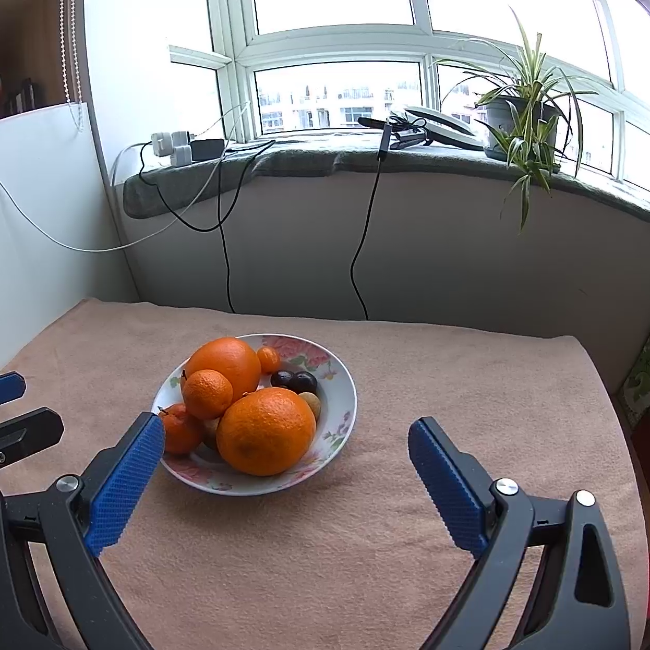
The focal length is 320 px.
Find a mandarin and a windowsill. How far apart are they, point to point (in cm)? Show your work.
Mandarin: pixel (207, 394), depth ≈ 21.2 cm
Windowsill: pixel (324, 152), depth ≈ 40.8 cm
Offset in the image plane ≈ 31.9 cm
Depth offset = 40.8 - 21.2 = 19.6 cm
Straight-line distance = sqrt(offset in the image plane^2 + depth offset^2) = sqrt(31.9^2 + 19.6^2) = 37.4 cm
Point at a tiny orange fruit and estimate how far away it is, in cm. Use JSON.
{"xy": [268, 360], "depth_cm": 30.1}
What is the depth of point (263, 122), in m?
1.080
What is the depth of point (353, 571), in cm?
16.1
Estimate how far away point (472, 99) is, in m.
0.769
